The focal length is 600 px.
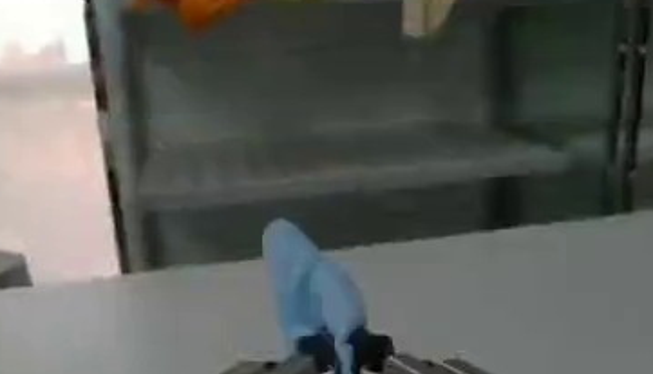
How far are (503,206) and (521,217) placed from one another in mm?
58

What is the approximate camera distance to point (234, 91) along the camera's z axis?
1451 mm

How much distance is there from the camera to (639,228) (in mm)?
644

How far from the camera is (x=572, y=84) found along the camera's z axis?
1577 millimetres

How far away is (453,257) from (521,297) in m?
0.10

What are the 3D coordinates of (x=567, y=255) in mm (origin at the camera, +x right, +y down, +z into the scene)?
(231, 67, 581)

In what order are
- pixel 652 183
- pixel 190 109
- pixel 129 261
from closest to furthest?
pixel 129 261 → pixel 190 109 → pixel 652 183

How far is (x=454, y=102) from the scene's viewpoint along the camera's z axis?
1575 mm

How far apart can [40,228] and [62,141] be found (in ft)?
0.85

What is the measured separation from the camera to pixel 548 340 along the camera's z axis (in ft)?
1.42

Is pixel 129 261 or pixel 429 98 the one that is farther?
pixel 429 98

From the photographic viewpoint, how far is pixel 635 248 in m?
0.59

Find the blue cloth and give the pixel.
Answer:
(310, 293)

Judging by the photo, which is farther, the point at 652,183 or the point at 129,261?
the point at 652,183

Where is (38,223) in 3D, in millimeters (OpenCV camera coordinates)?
(-804, 101, 1635)

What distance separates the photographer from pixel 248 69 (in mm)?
1444

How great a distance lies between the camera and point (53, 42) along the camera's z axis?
5.005 feet

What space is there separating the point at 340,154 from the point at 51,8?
85.0 centimetres
